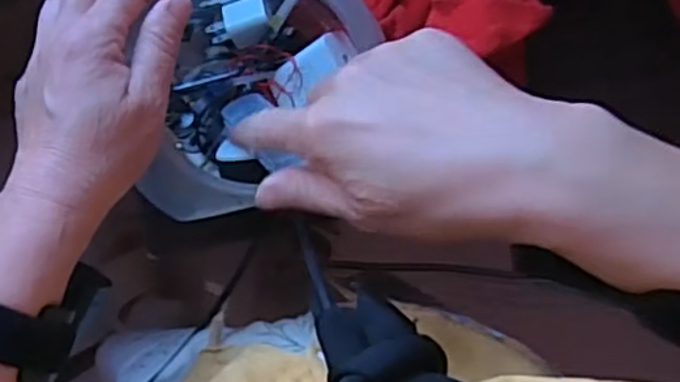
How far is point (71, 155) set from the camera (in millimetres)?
325

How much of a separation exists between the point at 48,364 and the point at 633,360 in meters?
0.502

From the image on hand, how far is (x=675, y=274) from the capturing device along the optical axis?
0.286 meters

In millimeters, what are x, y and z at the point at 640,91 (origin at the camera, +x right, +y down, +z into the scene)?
(210, -75, 610)

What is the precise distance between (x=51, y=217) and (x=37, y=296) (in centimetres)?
3.5

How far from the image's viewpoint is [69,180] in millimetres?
323

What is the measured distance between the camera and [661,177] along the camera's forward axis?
0.293 metres

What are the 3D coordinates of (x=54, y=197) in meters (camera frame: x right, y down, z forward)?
(-0.125, 0.004, 0.320)

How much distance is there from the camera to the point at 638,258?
28.6 centimetres

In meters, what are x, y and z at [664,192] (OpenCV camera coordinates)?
(0.106, -0.001, 0.290)

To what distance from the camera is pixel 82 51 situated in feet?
1.076

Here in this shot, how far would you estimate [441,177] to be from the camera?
0.303 metres

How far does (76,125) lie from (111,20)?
0.173ft

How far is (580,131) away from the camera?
0.295 m

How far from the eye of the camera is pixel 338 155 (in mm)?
321
